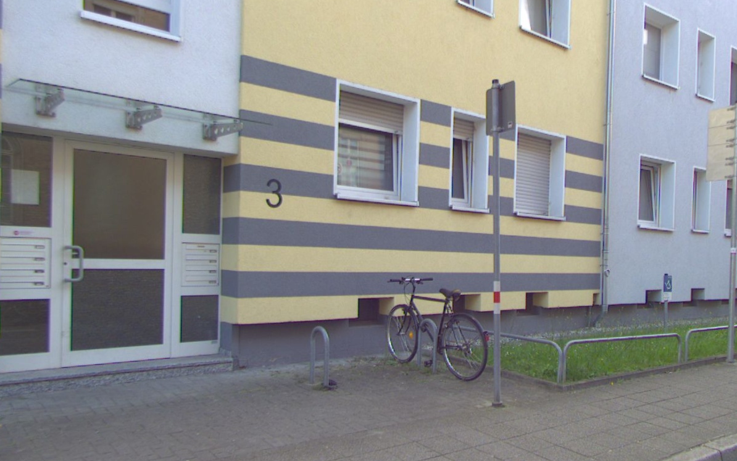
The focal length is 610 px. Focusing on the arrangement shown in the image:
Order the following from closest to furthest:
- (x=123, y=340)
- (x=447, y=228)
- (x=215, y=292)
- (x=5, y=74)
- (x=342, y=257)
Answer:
(x=5, y=74), (x=123, y=340), (x=215, y=292), (x=342, y=257), (x=447, y=228)

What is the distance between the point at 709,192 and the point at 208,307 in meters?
10.8

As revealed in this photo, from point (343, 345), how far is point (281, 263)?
136 centimetres

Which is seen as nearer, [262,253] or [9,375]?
[9,375]

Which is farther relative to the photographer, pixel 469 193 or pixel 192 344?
pixel 469 193

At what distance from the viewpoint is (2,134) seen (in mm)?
5927

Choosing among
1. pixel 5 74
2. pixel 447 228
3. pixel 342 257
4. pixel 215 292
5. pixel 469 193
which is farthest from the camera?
pixel 469 193

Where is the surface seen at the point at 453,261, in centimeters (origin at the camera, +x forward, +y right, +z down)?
(851, 120, 43)

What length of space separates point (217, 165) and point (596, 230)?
6.63 meters

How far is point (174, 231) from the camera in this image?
6.73 meters

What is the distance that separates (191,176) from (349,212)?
1.83 meters

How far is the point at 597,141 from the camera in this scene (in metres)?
10.5

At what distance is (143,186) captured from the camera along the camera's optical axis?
8.30 metres

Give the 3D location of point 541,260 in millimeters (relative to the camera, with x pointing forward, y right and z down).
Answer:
(9610, 2774, 464)

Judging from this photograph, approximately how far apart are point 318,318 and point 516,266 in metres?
3.46

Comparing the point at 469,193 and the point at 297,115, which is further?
the point at 469,193

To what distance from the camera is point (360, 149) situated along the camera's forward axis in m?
8.23

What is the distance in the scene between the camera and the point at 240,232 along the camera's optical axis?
6.69 m

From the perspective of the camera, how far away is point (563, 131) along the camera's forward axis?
9920mm

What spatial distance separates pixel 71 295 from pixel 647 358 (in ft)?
21.7

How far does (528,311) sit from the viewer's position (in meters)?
9.89

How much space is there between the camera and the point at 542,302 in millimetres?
9864

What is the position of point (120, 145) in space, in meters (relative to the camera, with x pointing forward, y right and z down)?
(6.48, -2.46, -0.80)
